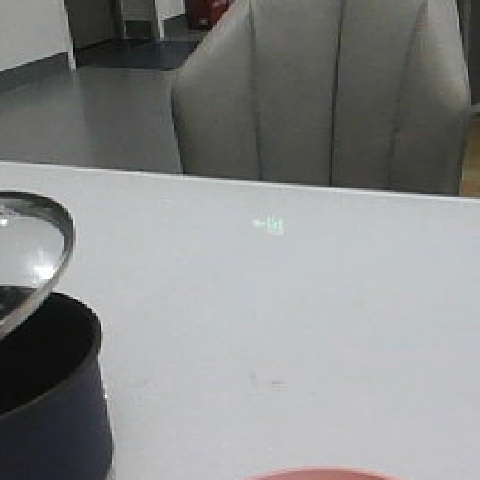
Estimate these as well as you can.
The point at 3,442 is 7.5 centimeters above the table.
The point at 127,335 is 0.0 centimeters above the table.
